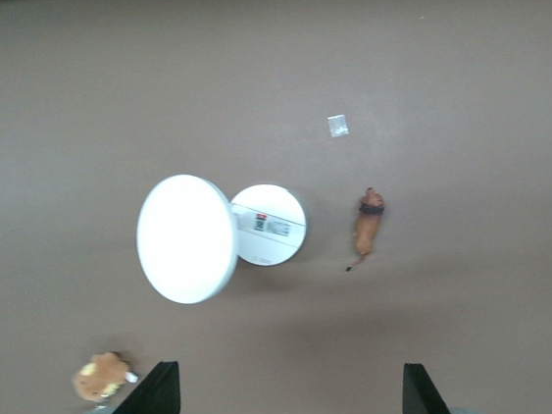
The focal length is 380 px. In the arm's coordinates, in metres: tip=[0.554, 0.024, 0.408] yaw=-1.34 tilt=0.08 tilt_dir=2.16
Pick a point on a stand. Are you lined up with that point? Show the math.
Stand: at (270, 226)
Spot straight below the gripper: (330, 237)
Offset right in the image ≈ -0.085 m
Offset up in the image ≈ 0.021 m
Image right, in the arm's axes = (cos(yaw), sin(yaw)) = (cos(-1.34), sin(-1.34)) = (0.229, -0.973)
Image up, in the arm's axes = (-sin(yaw), cos(yaw)) = (0.973, 0.229)
Move = offset right * image right + offset up * image up = -0.085 * (0.229, -0.973) + 0.021 * (0.973, 0.229) = (0.001, 0.088) m
New position = tip + move = (0.554, 0.024) + (0.001, 0.088) = (0.555, 0.112) m
Distance to move = sqrt(0.001^2 + 0.088^2) = 0.088 m
Lined up (within 0.02 m)? 0.088 >= 0.02, so no
